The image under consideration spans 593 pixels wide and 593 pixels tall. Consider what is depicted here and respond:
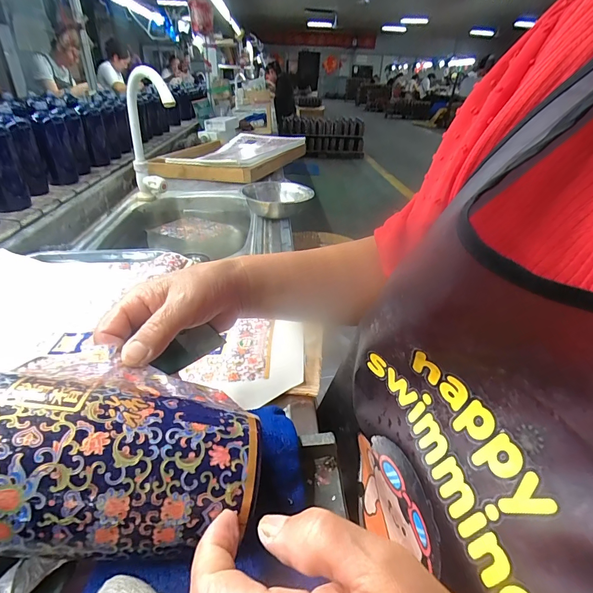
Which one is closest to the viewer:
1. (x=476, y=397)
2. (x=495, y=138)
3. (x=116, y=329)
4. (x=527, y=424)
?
(x=527, y=424)

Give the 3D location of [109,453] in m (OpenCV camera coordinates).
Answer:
(-0.088, 0.074, 0.172)

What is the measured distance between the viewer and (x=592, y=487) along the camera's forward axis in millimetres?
138

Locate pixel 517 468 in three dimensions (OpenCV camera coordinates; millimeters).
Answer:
(99, 77, 163)

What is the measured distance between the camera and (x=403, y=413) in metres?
0.230

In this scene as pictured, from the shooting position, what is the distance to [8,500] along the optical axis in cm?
15.8

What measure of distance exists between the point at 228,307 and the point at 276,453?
12.4cm

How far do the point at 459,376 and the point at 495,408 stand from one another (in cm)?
2.2

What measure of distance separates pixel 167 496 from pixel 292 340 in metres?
0.258

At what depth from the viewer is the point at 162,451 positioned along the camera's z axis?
0.179 metres

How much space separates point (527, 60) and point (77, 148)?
3.844 ft

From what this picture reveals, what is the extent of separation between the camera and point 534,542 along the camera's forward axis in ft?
0.483

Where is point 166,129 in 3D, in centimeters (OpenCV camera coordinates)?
(-69.2, -89.4, 194.1)

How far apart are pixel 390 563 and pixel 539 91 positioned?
24.3cm

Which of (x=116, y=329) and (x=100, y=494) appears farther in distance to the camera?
(x=116, y=329)

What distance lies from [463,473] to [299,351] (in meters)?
0.237

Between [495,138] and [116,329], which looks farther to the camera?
[116,329]

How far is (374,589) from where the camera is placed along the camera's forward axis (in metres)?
0.133

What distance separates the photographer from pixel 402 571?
0.138m

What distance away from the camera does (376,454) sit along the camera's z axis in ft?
0.819

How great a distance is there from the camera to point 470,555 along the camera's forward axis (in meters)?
0.166

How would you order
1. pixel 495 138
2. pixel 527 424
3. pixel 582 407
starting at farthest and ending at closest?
pixel 495 138
pixel 527 424
pixel 582 407

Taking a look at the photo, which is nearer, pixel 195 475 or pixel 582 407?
pixel 582 407
